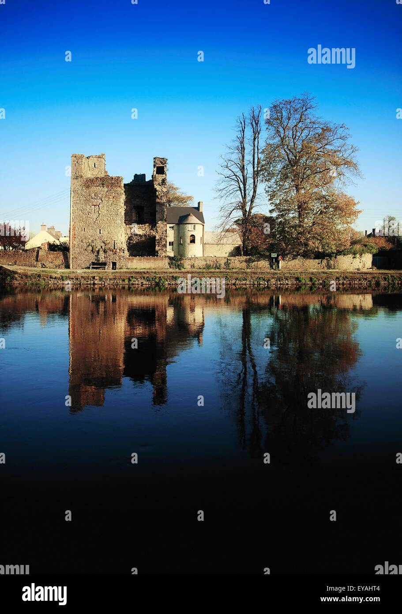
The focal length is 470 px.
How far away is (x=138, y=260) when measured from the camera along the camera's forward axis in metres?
51.6

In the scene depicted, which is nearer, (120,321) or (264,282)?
(120,321)

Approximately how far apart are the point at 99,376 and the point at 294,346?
21.6 feet

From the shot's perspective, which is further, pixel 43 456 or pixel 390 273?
pixel 390 273

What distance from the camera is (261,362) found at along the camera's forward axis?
42.5ft

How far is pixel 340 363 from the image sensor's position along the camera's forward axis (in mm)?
12789

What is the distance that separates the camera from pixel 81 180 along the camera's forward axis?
52.3 meters

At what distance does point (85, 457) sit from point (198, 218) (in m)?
61.3

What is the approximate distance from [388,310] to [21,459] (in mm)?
22680

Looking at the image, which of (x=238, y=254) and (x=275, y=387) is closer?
(x=275, y=387)

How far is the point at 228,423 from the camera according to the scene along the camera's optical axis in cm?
833

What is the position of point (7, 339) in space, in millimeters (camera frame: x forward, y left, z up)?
(16500, 6764, -1120)

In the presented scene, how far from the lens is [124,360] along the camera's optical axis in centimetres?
1317

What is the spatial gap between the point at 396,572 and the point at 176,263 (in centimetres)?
4676

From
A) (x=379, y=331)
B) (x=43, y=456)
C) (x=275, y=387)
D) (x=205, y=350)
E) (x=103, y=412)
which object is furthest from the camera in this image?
(x=379, y=331)

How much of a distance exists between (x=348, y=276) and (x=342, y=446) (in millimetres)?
41382

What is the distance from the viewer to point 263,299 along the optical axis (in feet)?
109

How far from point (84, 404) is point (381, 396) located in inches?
244

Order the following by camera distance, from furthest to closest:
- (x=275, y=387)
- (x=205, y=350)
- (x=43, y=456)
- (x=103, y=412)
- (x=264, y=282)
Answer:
(x=264, y=282)
(x=205, y=350)
(x=275, y=387)
(x=103, y=412)
(x=43, y=456)

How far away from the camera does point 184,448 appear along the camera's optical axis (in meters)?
7.29

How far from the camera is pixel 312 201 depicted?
4866cm

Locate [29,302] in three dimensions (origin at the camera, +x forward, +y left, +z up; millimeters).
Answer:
(28797, 10485, 256)

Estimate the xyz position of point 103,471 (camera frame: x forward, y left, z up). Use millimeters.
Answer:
(6574, 1354, -2298)
